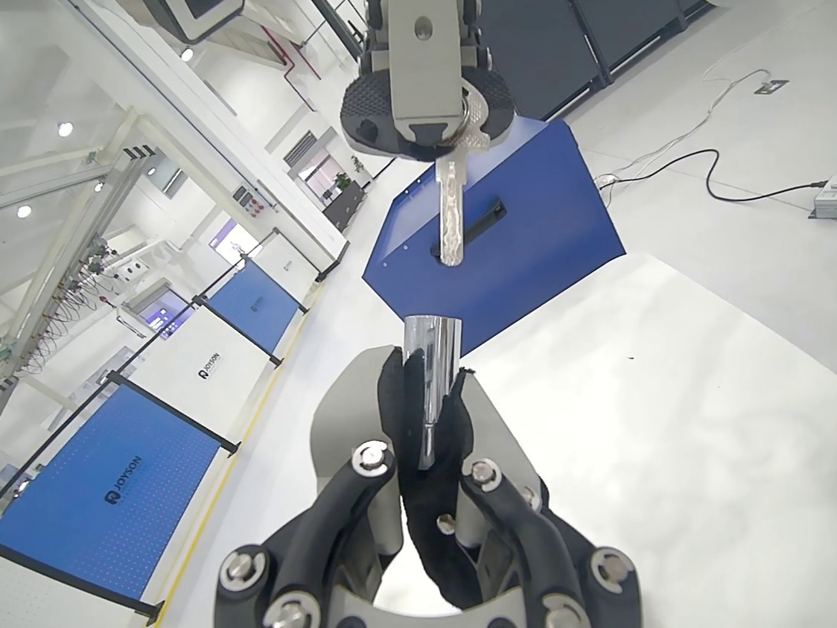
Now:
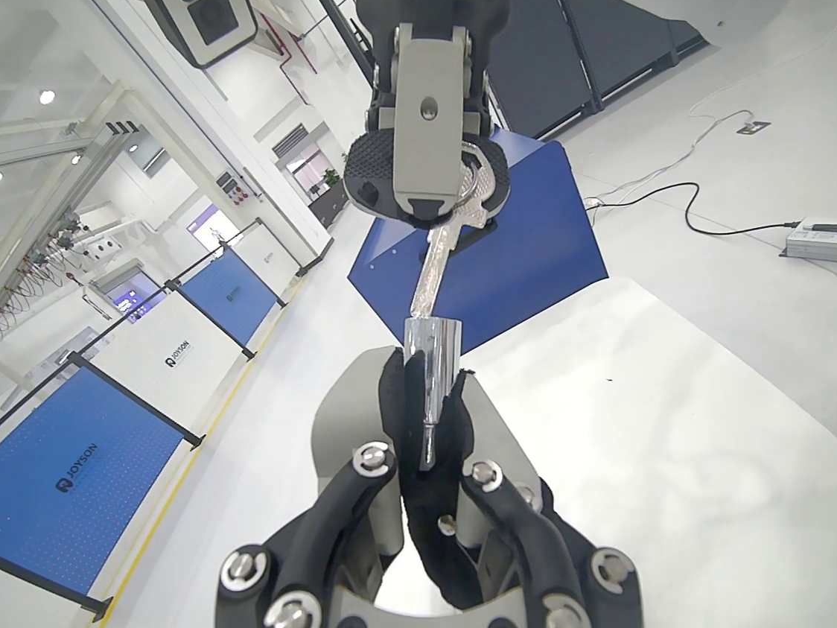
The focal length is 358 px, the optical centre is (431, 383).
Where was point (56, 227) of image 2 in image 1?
[86, 254]
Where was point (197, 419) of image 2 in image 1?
[232, 427]
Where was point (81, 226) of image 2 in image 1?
[109, 250]
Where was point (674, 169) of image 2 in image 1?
[691, 137]
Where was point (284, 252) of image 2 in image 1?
[302, 259]
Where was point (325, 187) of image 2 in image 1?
[337, 191]
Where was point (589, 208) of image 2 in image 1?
[603, 186]
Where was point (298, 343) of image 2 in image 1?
[322, 346]
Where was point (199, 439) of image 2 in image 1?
[235, 446]
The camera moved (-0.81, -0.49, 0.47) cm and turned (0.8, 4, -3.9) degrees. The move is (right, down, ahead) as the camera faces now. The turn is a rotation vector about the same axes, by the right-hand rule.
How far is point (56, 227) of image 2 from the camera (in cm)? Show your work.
Match in image 1: (86, 254)
Lens distortion: too large to triangulate
Depth by eye ≈ 459.8 cm
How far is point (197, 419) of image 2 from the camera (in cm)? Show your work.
Match in image 1: (232, 427)
Lens distortion: small
Corrected for the turn = (232, 427) rotated by (-0.8, -4, 3.9) degrees = (195, 419)
Shift in x = 195 − 197 = -2 px, too small to triangulate
Depth by eye ≈ 336.2 cm
